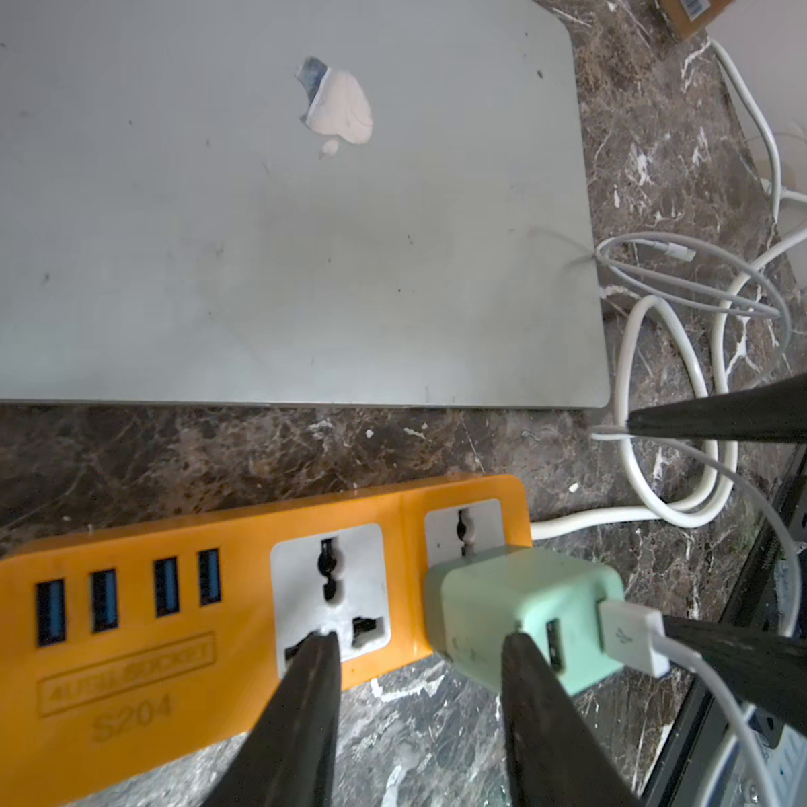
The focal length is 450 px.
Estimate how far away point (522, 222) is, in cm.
21.9
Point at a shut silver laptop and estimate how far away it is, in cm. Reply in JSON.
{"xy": [195, 210], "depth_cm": 13.8}
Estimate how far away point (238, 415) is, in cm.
15.0
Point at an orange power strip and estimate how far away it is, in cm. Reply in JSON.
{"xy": [128, 664], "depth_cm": 10.1}
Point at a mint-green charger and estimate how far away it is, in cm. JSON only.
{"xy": [504, 593], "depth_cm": 11.5}
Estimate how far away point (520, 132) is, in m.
0.228
